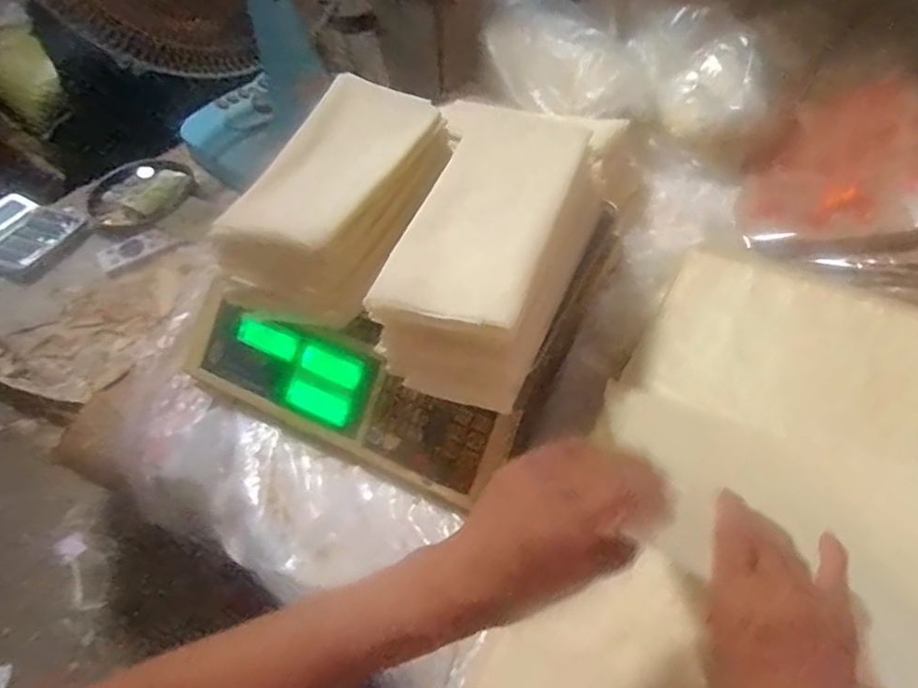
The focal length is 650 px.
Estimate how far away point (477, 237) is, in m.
0.516
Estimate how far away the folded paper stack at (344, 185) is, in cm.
61.4
